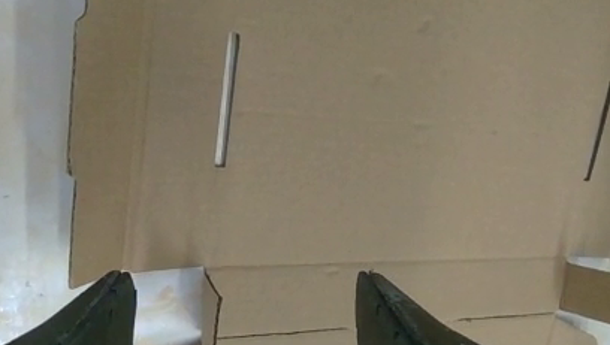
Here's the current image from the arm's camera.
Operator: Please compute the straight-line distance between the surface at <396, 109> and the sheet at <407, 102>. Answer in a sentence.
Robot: The surface at <396, 109> and the sheet at <407, 102> sit about 6 mm from each other.
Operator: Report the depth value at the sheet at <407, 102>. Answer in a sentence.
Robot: From the viewpoint of this photo, the sheet at <407, 102> is 278 mm away.
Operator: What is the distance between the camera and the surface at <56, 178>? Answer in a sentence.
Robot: In camera coordinates, the surface at <56, 178> has a depth of 219 mm.
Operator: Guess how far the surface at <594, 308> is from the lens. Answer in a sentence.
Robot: In this image, the depth of the surface at <594, 308> is roughly 333 mm.
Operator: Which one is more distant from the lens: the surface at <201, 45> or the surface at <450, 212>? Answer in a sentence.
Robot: Between the surface at <201, 45> and the surface at <450, 212>, the object deeper in the scene is the surface at <450, 212>.
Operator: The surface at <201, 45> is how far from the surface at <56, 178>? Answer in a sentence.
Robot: The surface at <56, 178> and the surface at <201, 45> are 70 mm apart.
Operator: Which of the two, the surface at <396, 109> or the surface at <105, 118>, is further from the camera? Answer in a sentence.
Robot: Measured from the camera, the farther of the surface at <396, 109> and the surface at <105, 118> is the surface at <396, 109>.
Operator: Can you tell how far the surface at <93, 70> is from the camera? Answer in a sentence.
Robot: The camera is separated from the surface at <93, 70> by 194 mm.
